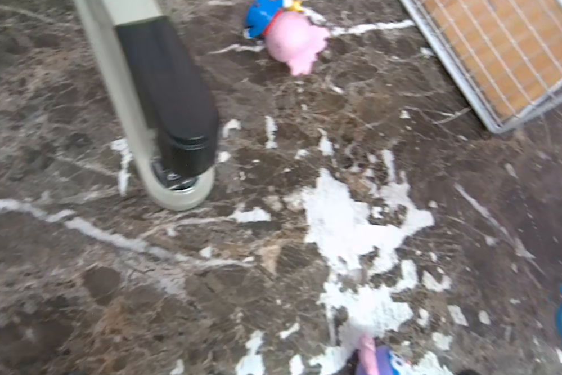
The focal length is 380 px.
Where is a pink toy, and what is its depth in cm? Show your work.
Location: (293, 38)
Edges: (268, 26), (316, 56)
Span in the image = sqrt((316 - 268)**2 + (56 - 26)**2) = 57 px
Real span ~ 3.4 cm
Depth = focal length * real span / span in the image = 380 * 3.4 / 57 = 22.7 cm
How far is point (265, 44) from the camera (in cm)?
23.8
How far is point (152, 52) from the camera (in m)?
0.16
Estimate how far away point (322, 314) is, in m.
0.21
